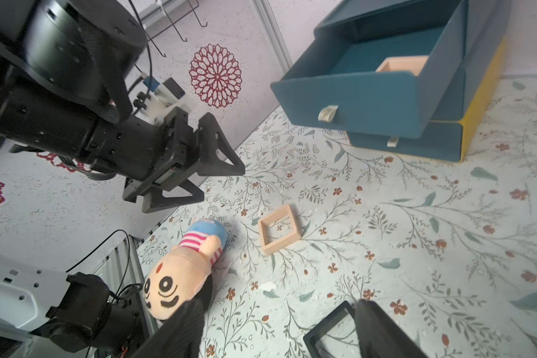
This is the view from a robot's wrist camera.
What side-to-side motion aligns the claw with the drawer seen at <386, 103>? I need it in m.
right by 0.099 m
In the gripper's frame of reference, is the drawer seen at <386, 103> up or down from the jaws' axis, and how much? I need it in m.
up by 0.052 m
Moving forward 0.21 m along where it's aimed, does the hand stay short of the drawer seen at <386, 103>? Reply YES or NO.
NO
